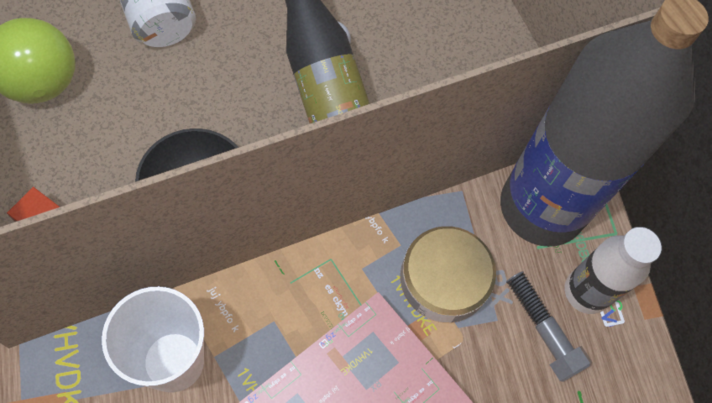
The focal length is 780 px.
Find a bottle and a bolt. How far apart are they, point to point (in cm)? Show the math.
Bottle: at (604, 124), depth ≈ 54.9 cm
Bolt: at (549, 330), depth ≈ 70.0 cm
Gap across the image ≈ 17.0 cm
Depth gap = 70.0 − 54.9 = 15.1 cm
Straight-line distance = √(gap across the image² + depth gap²) = √(17.0² + 15.1²) = 22.7 cm
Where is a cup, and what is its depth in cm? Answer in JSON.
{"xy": [155, 339], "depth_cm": 69.2}
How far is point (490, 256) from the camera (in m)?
0.714
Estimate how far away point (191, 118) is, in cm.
78.5
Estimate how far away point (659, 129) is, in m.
0.544
